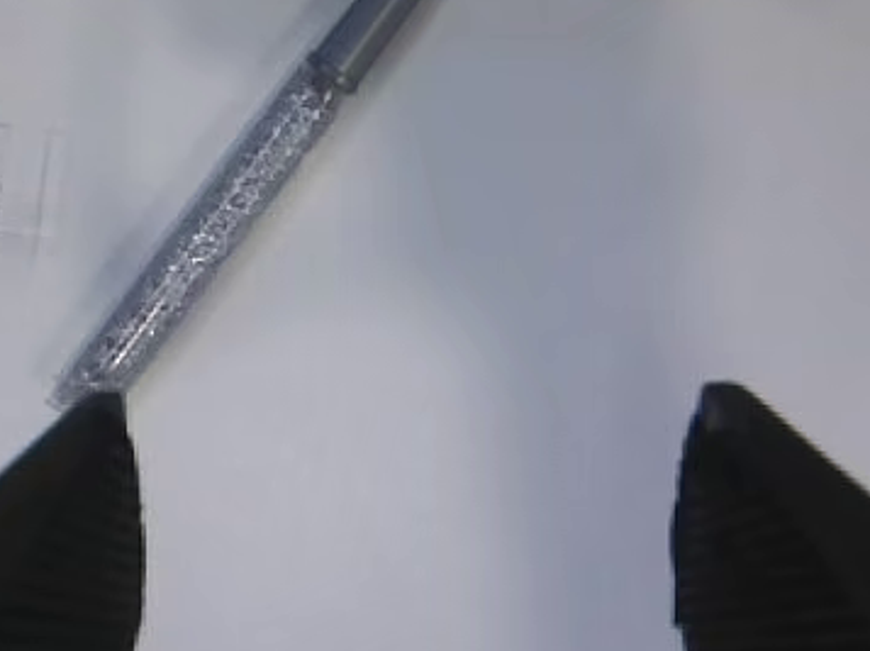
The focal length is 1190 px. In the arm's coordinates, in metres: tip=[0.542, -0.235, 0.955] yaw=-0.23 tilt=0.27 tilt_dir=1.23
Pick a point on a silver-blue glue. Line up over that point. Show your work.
Silver-blue glue: at (244, 181)
Where the gripper would land: (371, 174)
Error right in the picture ≈ -0.028 m
Error up in the picture ≈ 0.001 m
Picture right, in the arm's axes = (cos(yaw), sin(yaw)) = (cos(-0.23), sin(-0.23)) = (0.974, -0.228)
Picture up, in the arm's axes = (-sin(yaw), cos(yaw)) = (0.228, 0.974)
Move = error right × picture right + error up × picture up = -0.028 × (0.974, -0.228) + 0.001 × (0.228, 0.974) = (-0.027, 0.007) m
Target = tip + move = (0.542, -0.235) + (-0.027, 0.007) = (0.515, -0.228) m
Length of the move = √((-0.027)² + 0.007²) = 0.028 m
Lined up before moving (within 0.02 m)? 0.028 ≥ 0.02, so no
